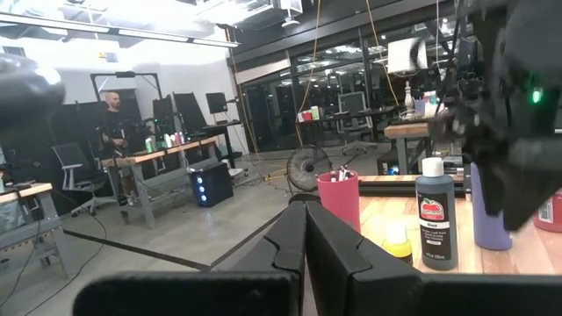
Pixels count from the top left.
(1) Tell me how far into the scene the yellow bottle sits, measured from the camera. Use centimetres. Tell me briefly.
Solution: Maybe 36.5 cm.
(2) Tell me how far into the scene the dark label seen at (432, 203) sits, measured from the camera. Use centimetres. Tell me briefly.
Solution: Maybe 39.6 cm.
(3) Which way should the end effector shift to line up with the dark label seen at (432, 203), left or right? Tell me briefly.
Solution: Should be right.
(4) Am I to the right of the yellow bottle, meaning I should slide left?
Solution: no
